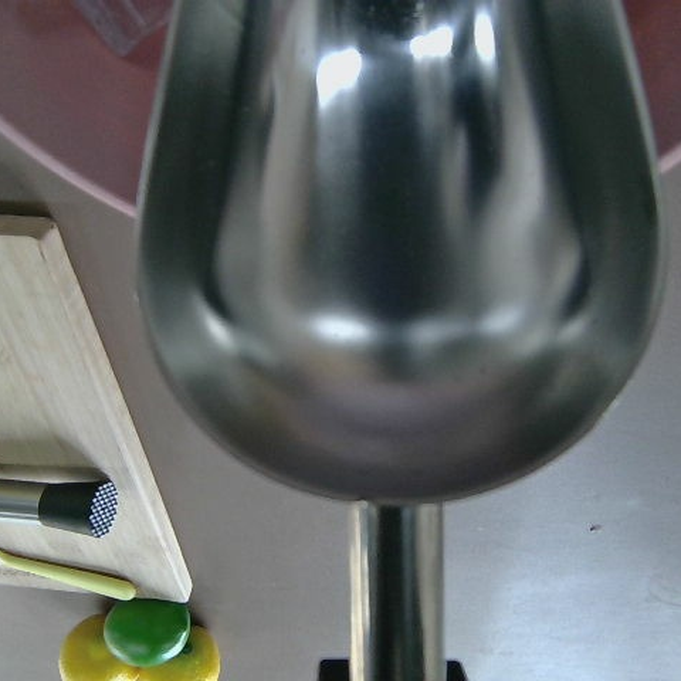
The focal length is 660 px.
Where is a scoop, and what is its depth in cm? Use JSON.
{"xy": [403, 244], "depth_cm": 11.8}
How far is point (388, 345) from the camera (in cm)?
11.8
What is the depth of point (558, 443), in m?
0.124
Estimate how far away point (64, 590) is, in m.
0.539
